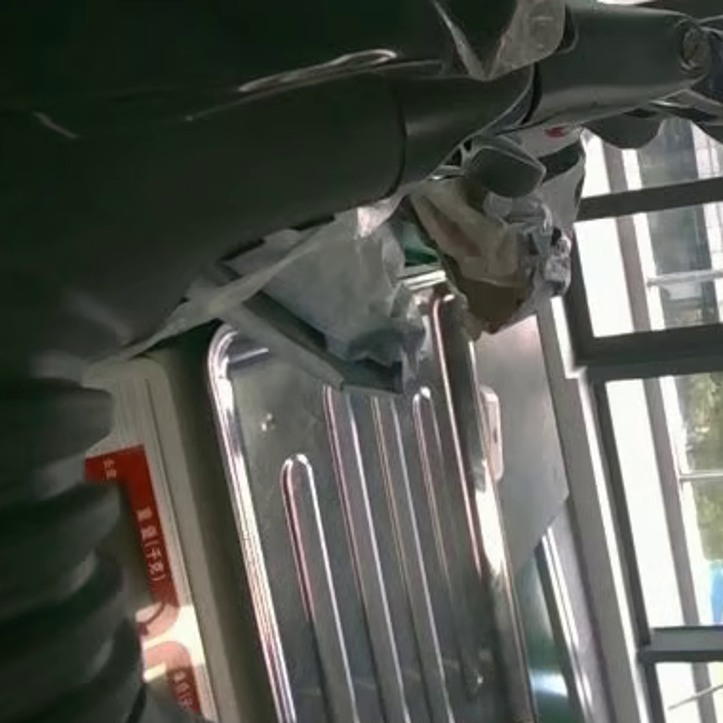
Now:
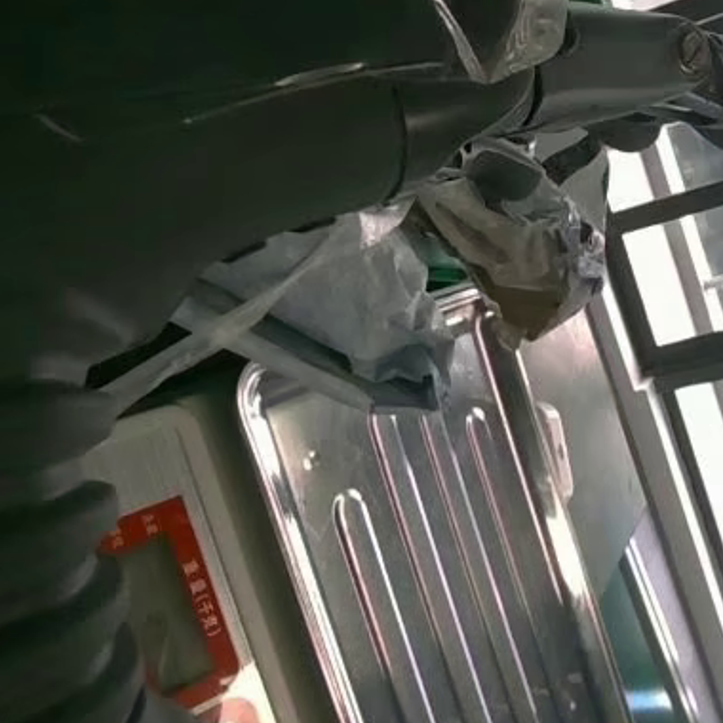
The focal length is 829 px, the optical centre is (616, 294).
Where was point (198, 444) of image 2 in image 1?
[165, 396]
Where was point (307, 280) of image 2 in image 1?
[300, 264]
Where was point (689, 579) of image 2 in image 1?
[595, 568]
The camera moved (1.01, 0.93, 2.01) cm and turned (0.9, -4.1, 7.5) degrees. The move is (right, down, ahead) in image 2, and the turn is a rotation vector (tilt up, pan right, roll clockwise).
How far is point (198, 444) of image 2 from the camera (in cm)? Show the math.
Same point in image 1: (165, 396)
Lens distortion: small
With the camera's turn undone = (165, 396) rotated by (-0.9, 4.1, -7.5) degrees = (255, 458)
Shift in x = 255 − 198 = 57 px
Pixels from centre = 255 − 616 = -361 px
Depth = (focal length × move right − pixels from centre × move ahead) / shift = (829 × 1.01 − (-361) × 2.01) / 57 = (837.29 − (-725.61)) / 57 = 1562.9 / 57 = 27.4 cm
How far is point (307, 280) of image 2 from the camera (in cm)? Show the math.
Same point in image 1: (300, 264)
Lens distortion: small
With the camera's turn undone = (300, 264) rotated by (-0.9, 4.1, -7.5) degrees = (366, 314)
Shift in x = 366 − 307 = 59 px
Pixels from centre = 366 − 616 = -250 px
Depth = (focal length × move right − pixels from centre × move ahead) / shift = (829 × 1.01 − (-250) × 2.01) / 59 = (837.29 − (-502.5)) / 59 = 1339.79 / 59 = 22.7 cm
